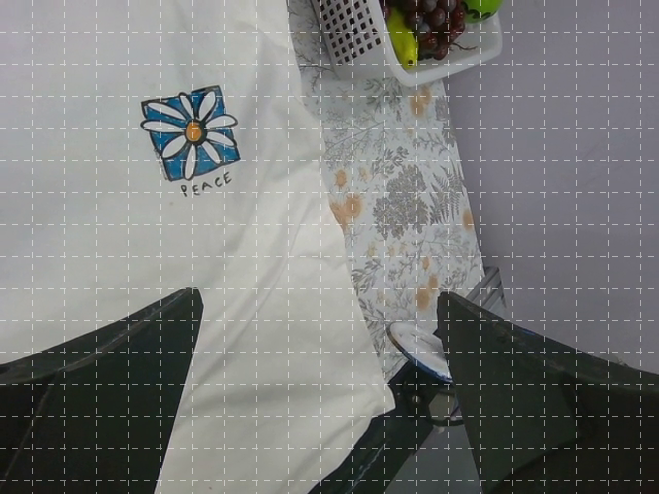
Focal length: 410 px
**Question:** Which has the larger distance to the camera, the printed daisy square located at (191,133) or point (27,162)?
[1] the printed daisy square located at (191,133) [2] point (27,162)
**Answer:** [1] the printed daisy square located at (191,133)

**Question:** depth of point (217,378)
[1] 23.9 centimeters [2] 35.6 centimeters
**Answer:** [2] 35.6 centimeters

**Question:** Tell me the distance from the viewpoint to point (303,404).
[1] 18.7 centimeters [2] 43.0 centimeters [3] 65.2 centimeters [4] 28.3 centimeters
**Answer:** [2] 43.0 centimeters

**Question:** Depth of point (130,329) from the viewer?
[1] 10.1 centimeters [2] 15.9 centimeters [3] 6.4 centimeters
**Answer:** [1] 10.1 centimeters

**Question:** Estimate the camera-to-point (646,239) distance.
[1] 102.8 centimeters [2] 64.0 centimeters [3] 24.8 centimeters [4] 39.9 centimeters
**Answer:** [2] 64.0 centimeters

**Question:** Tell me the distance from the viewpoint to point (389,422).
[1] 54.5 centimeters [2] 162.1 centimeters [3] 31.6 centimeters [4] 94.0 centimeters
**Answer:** [1] 54.5 centimeters

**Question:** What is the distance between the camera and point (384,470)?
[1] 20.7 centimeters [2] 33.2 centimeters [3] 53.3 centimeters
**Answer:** [3] 53.3 centimeters

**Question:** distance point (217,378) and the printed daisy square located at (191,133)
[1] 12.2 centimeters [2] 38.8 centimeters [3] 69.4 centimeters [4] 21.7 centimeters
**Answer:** [4] 21.7 centimeters

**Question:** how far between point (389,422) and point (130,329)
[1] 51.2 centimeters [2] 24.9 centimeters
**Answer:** [1] 51.2 centimeters

